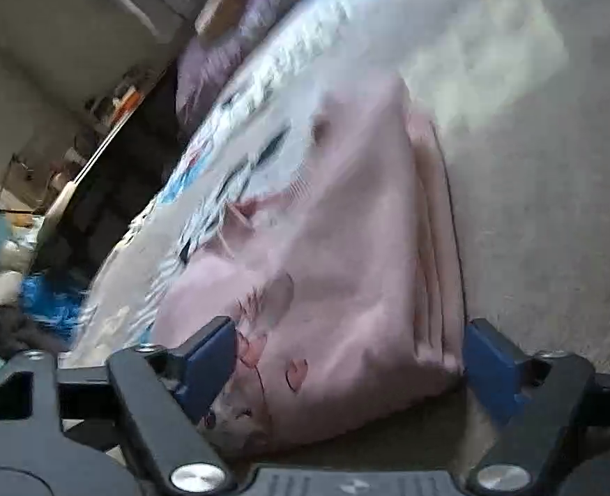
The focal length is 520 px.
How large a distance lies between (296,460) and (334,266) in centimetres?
6.8

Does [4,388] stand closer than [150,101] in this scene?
Yes

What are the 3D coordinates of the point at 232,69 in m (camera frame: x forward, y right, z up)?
(1.348, -0.203, 0.480)

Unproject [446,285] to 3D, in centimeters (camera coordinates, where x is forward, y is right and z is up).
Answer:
(15.7, 4.4, -1.2)

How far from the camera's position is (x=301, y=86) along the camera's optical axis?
22.12 inches

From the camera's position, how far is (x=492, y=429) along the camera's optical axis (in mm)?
126

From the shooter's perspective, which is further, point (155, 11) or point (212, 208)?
point (155, 11)

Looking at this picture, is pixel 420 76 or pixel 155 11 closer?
pixel 420 76

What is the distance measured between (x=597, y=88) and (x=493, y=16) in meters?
0.13

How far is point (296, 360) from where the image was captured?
15.5 centimetres

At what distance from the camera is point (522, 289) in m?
0.15

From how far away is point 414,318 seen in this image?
14.1cm

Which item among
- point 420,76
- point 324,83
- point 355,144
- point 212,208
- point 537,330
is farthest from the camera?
point 212,208

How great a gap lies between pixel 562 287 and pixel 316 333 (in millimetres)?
74

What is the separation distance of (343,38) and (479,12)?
0.28 metres

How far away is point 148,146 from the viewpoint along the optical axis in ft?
7.37

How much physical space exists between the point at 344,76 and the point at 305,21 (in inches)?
20.98

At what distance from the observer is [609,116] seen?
15.3cm

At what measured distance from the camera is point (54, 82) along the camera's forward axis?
6.902ft

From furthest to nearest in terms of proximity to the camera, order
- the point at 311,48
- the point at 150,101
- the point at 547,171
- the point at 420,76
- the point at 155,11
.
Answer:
1. the point at 150,101
2. the point at 155,11
3. the point at 311,48
4. the point at 420,76
5. the point at 547,171

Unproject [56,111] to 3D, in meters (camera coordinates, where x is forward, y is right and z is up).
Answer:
(2.185, -1.176, 0.609)

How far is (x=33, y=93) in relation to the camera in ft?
7.02

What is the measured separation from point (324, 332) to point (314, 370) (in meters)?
0.01
